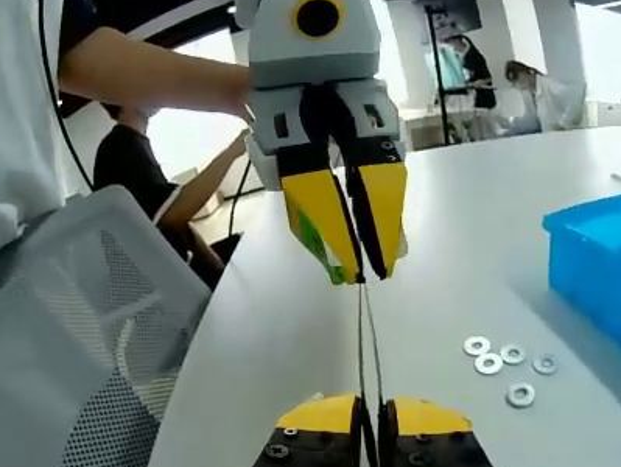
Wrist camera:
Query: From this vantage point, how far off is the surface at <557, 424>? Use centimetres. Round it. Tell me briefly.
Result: The camera is separated from the surface at <557, 424> by 10 centimetres.
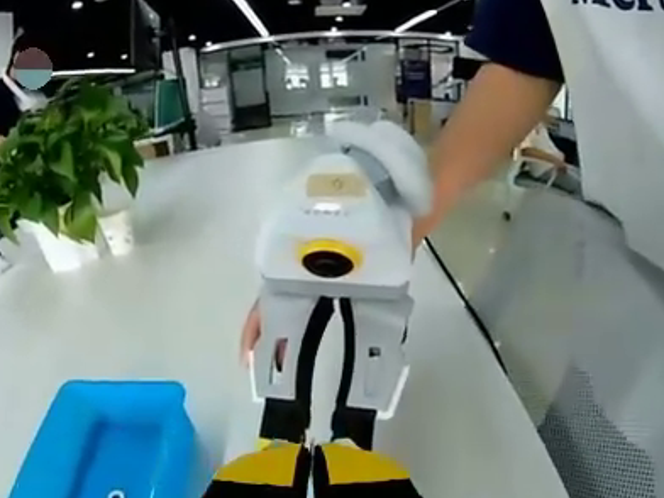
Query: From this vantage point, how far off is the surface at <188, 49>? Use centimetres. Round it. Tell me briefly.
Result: The camera is separated from the surface at <188, 49> by 485 centimetres.
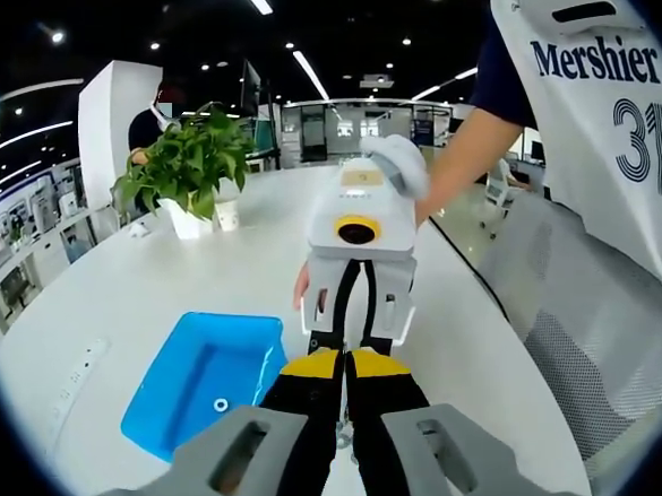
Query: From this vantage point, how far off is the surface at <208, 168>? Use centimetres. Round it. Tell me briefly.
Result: The camera is separated from the surface at <208, 168> by 48 centimetres.
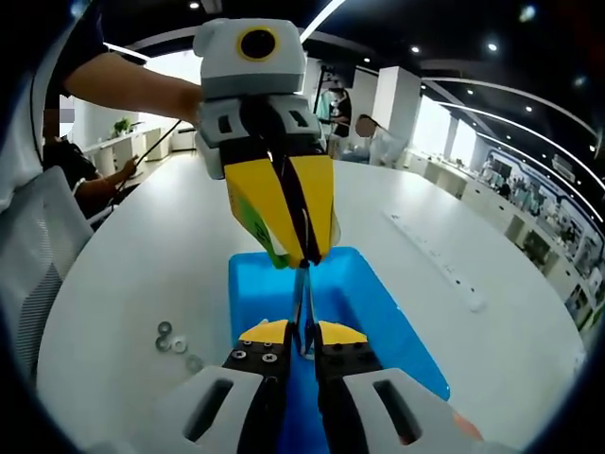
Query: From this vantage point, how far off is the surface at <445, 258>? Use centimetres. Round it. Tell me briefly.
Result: The camera is separated from the surface at <445, 258> by 29 centimetres.
